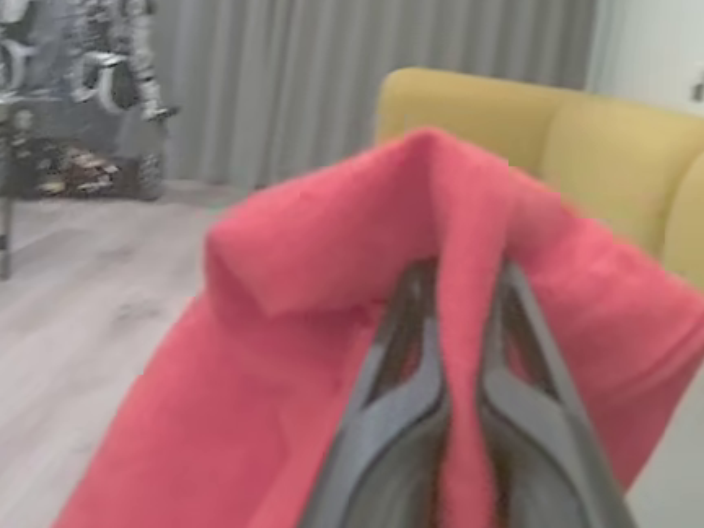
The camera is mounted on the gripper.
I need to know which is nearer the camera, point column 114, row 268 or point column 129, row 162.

Point column 114, row 268.

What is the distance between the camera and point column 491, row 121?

9.1 feet.

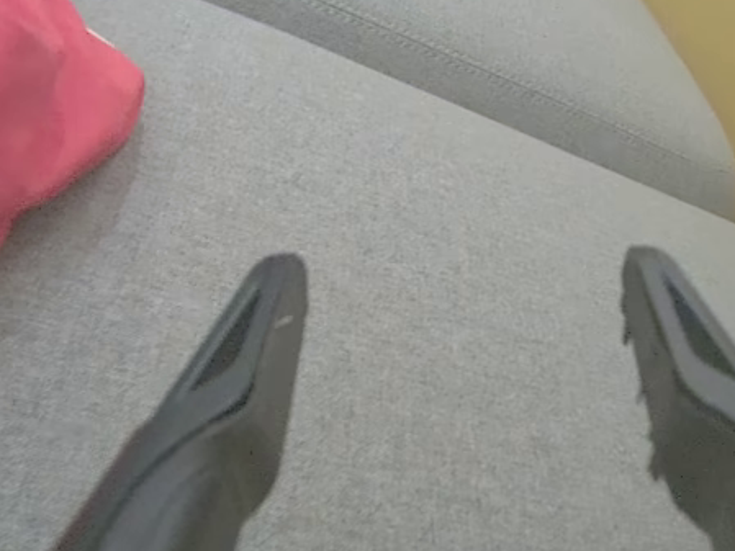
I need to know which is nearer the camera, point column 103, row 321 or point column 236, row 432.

Point column 236, row 432.

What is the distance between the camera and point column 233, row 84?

1.1 feet.

